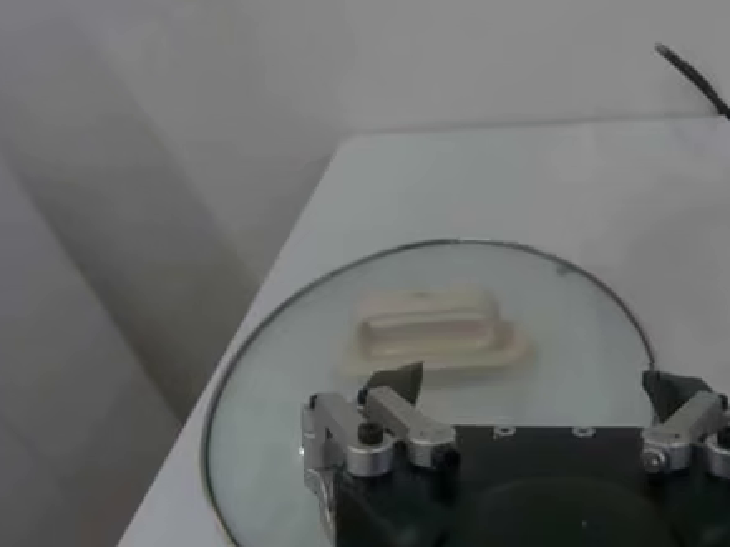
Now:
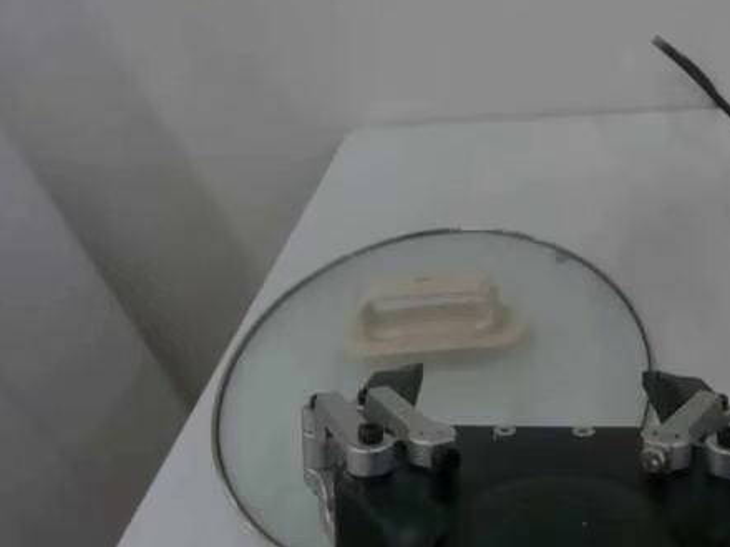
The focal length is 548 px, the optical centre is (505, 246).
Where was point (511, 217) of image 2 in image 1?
[511, 228]
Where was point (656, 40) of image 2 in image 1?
[659, 47]
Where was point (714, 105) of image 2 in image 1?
[717, 112]
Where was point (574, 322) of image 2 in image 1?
[578, 337]
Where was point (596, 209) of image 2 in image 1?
[598, 219]
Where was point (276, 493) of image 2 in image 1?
[267, 520]
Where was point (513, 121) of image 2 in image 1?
[512, 128]
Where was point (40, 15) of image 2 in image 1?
[28, 19]
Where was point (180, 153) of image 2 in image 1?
[171, 159]
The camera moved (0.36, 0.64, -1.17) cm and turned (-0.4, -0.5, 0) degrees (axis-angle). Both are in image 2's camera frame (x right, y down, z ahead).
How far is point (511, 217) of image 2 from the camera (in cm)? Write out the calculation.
Same point in image 1: (511, 228)
Lens distortion: small
With the camera's turn undone = (511, 228) rotated by (0.4, 0.5, 0) degrees = (516, 224)
Shift in y = 224 − 217 = 7 px, too small to triangulate
Depth by eye ≈ 49.1 cm
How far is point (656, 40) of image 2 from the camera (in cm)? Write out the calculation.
Same point in image 1: (659, 47)
Lens distortion: small
With the camera's turn undone = (659, 47) rotated by (0.4, 0.5, 0) degrees = (665, 42)
Shift in x = 665 − 656 = 9 px, too small to triangulate
Depth by eye ≈ 59.5 cm
